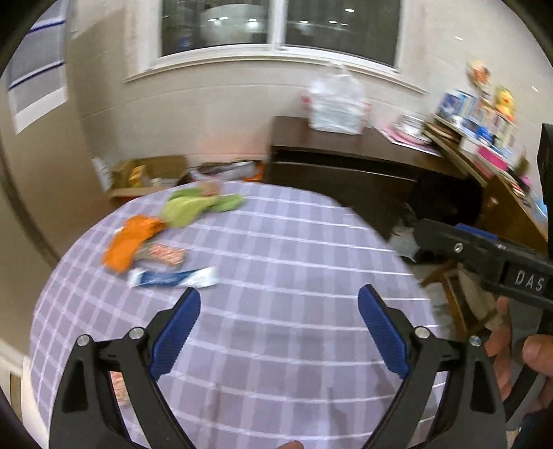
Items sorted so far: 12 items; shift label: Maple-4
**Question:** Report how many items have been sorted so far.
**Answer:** 12 items

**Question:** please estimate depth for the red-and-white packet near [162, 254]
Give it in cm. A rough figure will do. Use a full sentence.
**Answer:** The image puts the red-and-white packet near [162, 254] at a depth of 23 centimetres.

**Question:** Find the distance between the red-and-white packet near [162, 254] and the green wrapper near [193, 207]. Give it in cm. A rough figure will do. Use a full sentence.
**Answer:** The green wrapper near [193, 207] lies at a distance from the red-and-white packet near [162, 254] of about 8 centimetres.

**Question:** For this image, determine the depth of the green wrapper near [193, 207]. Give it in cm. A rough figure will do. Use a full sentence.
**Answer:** The distance from the camera to the green wrapper near [193, 207] comes out to 28 centimetres.

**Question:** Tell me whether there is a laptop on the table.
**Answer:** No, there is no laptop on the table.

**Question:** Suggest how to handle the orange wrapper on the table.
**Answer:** Pinch it gently to avoid crushing it.

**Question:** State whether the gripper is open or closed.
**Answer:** It is open.

